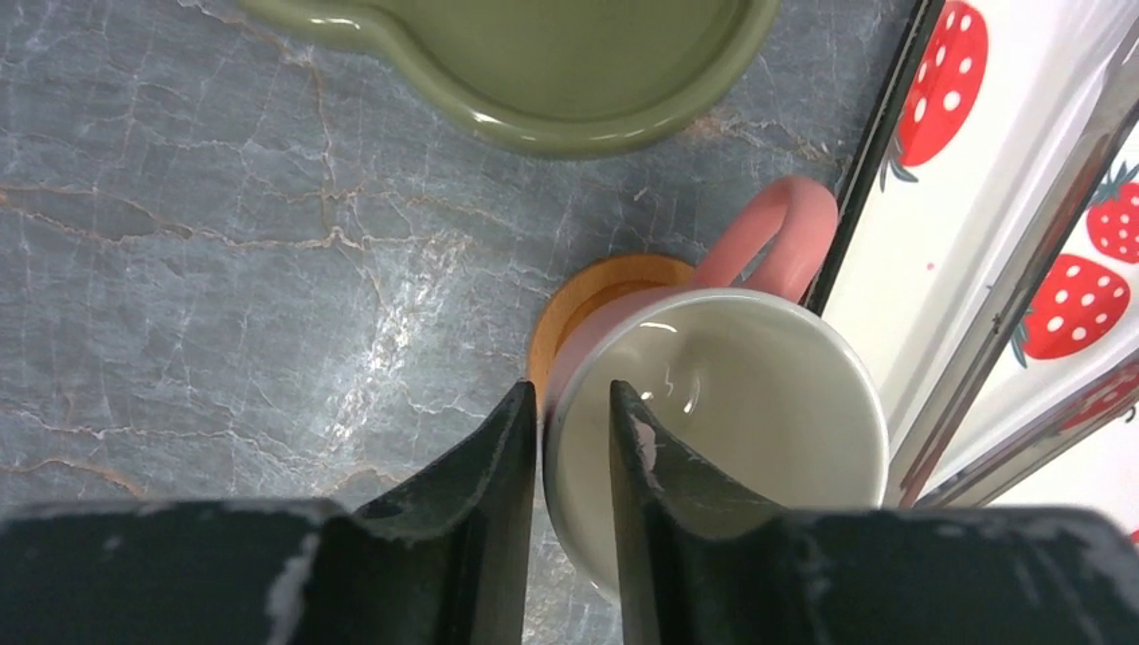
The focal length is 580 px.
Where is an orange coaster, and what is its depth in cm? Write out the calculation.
Location: (634, 272)
Edges: (528, 364), (658, 254)
Apparent size = √((658 - 528)² + (364 - 254)²) = 170 px
Physical size ≈ 6.8 cm
Distance = focal length · physical size / apparent size = 580 · 6.8 / 170 = 23.2 cm
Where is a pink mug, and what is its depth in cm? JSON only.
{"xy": [748, 376], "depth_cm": 16.9}
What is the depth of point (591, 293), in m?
0.231
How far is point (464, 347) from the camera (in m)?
0.234
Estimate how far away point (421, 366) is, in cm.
23.3
